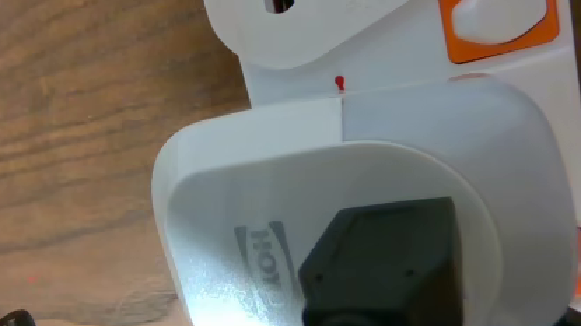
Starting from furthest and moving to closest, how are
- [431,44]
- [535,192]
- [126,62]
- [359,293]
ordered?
[126,62], [431,44], [535,192], [359,293]

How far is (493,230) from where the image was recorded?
64mm

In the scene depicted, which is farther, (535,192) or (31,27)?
(31,27)

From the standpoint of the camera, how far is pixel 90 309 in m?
0.17

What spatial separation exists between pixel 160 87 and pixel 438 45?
8.1cm

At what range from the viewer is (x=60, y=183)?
0.15 m

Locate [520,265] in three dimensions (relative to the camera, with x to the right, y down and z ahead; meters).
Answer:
(0.032, 0.014, 0.066)

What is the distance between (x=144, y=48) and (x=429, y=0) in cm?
8.3

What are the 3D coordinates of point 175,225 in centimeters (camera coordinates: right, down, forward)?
(-2.0, 1.1, 7.9)

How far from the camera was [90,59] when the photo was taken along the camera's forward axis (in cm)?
13.8

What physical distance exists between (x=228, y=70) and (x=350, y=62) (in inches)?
1.82

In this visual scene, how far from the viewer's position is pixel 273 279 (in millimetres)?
75

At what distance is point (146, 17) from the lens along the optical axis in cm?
13.1

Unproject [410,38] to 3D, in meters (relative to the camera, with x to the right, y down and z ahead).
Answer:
(0.023, -0.024, 0.091)

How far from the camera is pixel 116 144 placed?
0.473 ft

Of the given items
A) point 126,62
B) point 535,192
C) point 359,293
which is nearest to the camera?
point 359,293

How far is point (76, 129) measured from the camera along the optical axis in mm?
146

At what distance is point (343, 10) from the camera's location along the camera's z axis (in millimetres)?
91

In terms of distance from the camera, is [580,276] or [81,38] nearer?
[580,276]

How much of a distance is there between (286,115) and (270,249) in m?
0.02

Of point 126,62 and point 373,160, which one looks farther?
point 126,62
